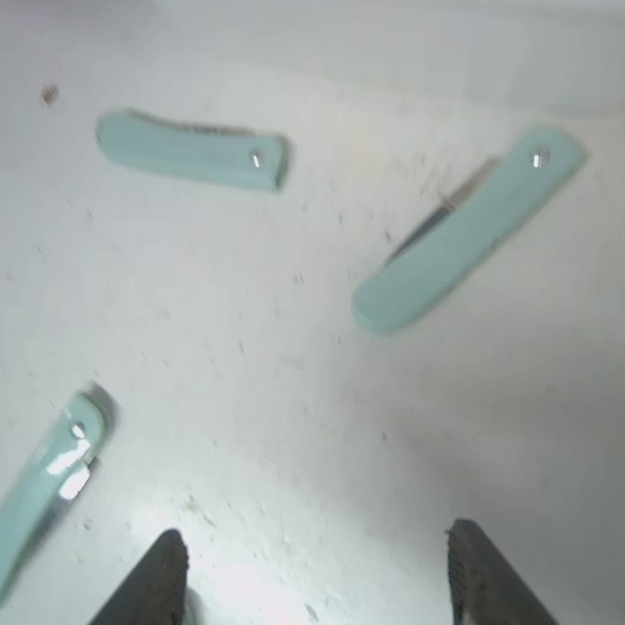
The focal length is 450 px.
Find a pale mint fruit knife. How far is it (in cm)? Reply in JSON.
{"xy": [485, 209], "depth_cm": 17.2}
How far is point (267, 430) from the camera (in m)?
0.177
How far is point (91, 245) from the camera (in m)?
0.216
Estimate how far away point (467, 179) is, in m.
0.178
